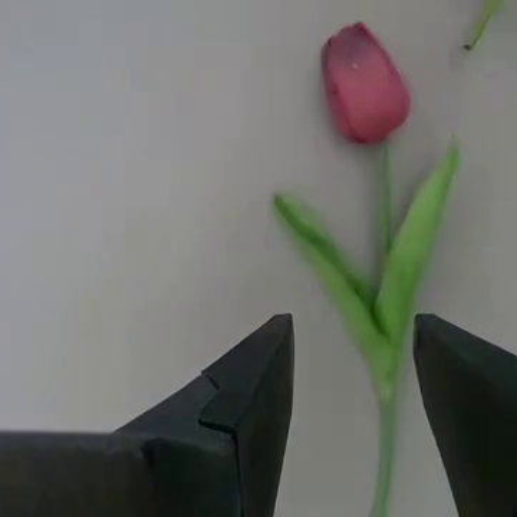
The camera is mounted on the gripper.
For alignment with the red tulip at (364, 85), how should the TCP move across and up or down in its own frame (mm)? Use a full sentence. To center the red tulip at (364, 85) on the tool axis, the gripper moves 10 mm right and 59 mm up.
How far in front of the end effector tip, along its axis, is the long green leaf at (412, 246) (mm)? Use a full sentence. For the fingertips to be even with the long green leaf at (412, 246), the arm must advance 97 mm.
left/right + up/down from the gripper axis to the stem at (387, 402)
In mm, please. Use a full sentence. The in-plane displacement from the gripper axis to the stem at (387, 402) amounts to 25 mm right and 81 mm down.
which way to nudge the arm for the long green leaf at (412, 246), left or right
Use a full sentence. To bring the tool in line with the long green leaf at (412, 246), nudge it right.
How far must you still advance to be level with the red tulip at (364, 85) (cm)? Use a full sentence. Counting only the direction the gripper points, the red tulip at (364, 85) is ahead of the jaw tips by 9.9 cm.
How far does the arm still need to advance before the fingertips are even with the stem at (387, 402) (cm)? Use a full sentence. Counting only the direction the gripper points, the stem at (387, 402) is ahead of the jaw tips by 8.7 cm.
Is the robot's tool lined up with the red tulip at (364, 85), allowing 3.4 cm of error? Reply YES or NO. NO
